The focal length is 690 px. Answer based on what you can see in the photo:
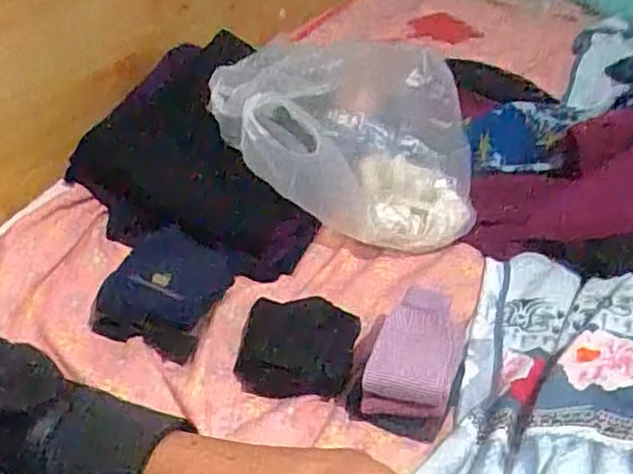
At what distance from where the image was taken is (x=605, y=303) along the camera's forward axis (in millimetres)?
752

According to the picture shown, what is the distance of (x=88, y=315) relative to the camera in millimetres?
724

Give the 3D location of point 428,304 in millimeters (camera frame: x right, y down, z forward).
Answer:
(111, 66, 681)

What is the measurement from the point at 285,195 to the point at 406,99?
0.733ft

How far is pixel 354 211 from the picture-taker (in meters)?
0.84

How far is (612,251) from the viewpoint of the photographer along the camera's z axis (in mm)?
882

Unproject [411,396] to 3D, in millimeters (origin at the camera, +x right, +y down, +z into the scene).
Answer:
(85, 143, 618)

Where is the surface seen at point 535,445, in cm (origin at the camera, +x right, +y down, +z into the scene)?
(19.6, 18.6, 61.5)

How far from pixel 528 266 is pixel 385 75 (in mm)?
308

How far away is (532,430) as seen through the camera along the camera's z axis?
24.70 inches

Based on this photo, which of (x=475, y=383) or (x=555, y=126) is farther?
(x=555, y=126)

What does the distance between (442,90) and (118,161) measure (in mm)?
403

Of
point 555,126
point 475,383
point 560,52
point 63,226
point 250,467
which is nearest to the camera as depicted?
point 250,467

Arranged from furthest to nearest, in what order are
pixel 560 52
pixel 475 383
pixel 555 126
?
pixel 560 52, pixel 555 126, pixel 475 383

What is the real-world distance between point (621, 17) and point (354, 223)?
80.3 cm

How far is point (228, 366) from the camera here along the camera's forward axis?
0.69 meters

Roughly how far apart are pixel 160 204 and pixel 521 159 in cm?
49.8

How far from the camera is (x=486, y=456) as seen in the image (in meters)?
0.62

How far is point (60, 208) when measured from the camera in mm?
774

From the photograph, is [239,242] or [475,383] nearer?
[475,383]

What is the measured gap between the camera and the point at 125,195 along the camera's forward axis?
83.3 centimetres

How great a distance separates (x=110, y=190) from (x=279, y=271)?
228 mm

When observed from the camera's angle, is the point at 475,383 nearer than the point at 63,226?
Yes
